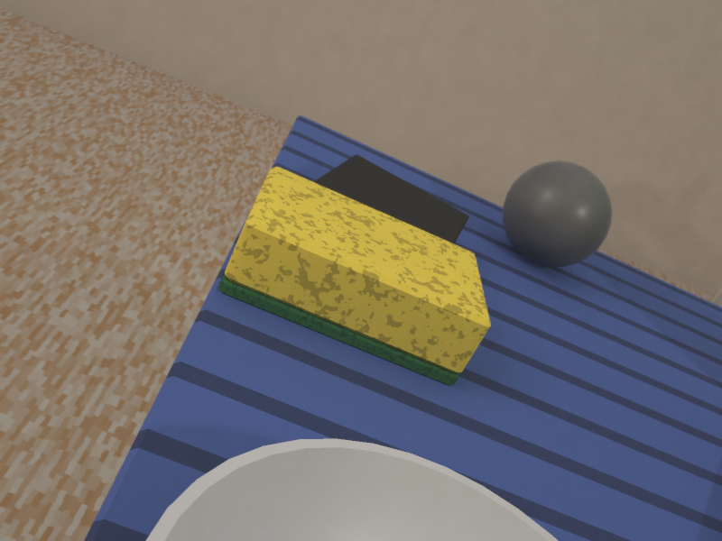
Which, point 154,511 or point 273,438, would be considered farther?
point 273,438

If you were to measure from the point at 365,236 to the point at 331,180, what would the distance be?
0.251 feet

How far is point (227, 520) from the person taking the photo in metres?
0.167

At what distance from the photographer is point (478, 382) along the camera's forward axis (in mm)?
322

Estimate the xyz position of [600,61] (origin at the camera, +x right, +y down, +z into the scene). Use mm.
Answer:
(877, -765, 2767)

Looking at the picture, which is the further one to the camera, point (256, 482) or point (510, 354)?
point (510, 354)

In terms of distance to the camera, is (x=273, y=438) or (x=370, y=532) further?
(x=273, y=438)

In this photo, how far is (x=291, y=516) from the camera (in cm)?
18.2

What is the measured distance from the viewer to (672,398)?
0.397 metres

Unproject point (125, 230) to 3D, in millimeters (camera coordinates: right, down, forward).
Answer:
(-514, -88, 1652)

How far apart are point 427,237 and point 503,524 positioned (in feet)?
0.550

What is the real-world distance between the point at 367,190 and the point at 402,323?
11.5 cm

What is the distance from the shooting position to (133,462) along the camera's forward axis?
20.4 centimetres

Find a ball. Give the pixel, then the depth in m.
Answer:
(557, 214), 0.443 m

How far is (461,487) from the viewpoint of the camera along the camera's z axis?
19.8cm

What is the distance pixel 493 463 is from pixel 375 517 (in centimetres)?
9.3

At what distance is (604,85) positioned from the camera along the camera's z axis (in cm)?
281.2

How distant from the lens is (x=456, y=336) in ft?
0.974
